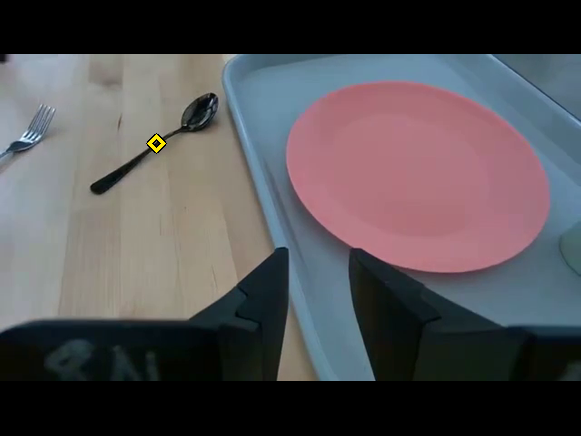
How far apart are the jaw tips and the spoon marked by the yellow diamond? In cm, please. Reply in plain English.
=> The spoon marked by the yellow diamond is 28.3 cm away.
